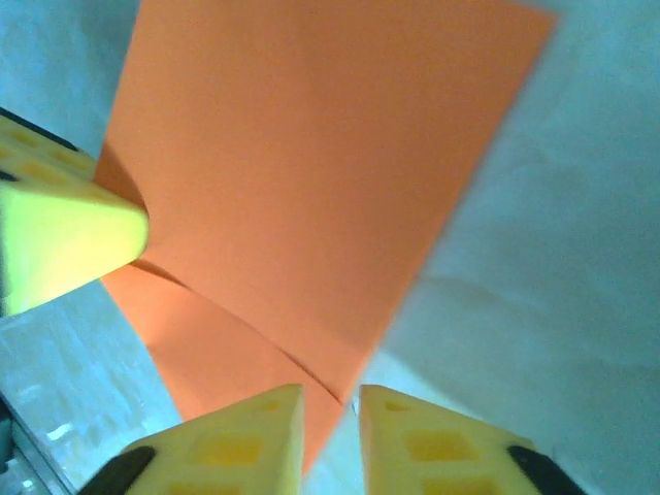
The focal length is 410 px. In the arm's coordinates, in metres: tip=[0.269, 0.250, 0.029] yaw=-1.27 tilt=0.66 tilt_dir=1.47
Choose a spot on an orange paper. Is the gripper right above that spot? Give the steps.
Orange paper: pixel (299, 143)
Going straight down, the gripper lands at: (376, 369)
Error right in the image ≈ -0.020 m
Error up in the image ≈ 0.060 m
Image right, in the arm's axes = (cos(yaw), sin(yaw)) = (cos(-1.27), sin(-1.27)) = (0.296, -0.955)
Image up, in the arm's axes = (-sin(yaw), cos(yaw)) = (0.955, 0.296)
Move = error right × image right + error up × image up = -0.020 × (0.296, -0.955) + 0.060 × (0.955, 0.296) = (0.051, 0.037) m
Goal = tip + move = (0.269, 0.250) + (0.051, 0.037) = (0.320, 0.287) m
Distance to move = √(0.051² + 0.037²) = 0.063 m
Lined up (within 0.02 m)? 0.063 ≥ 0.02, so no
